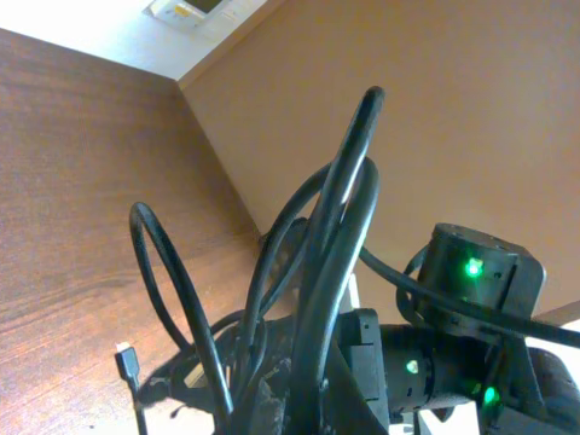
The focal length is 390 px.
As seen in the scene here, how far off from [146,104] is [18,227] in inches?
16.68

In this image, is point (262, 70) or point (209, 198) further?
point (262, 70)

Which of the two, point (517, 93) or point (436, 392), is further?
point (517, 93)

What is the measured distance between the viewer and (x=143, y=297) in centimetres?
56.0

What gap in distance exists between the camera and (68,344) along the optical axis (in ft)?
1.455

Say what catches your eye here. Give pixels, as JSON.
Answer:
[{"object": "cables", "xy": [329, 278]}]

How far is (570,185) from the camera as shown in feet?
2.291

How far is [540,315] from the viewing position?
0.735 m

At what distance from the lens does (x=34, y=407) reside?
0.388 metres

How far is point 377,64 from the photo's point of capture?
810 millimetres

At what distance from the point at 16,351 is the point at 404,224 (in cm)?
67.7

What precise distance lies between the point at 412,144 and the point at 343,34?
0.911 ft

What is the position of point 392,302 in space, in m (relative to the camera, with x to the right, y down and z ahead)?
(0.222, 0.185, 0.842)

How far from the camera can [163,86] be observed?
35.93 inches

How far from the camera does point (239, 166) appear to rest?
945 millimetres

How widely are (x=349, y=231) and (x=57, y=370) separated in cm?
45.6

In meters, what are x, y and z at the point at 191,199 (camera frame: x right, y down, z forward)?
(-0.191, -0.034, 0.778)

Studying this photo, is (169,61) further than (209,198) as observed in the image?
Yes
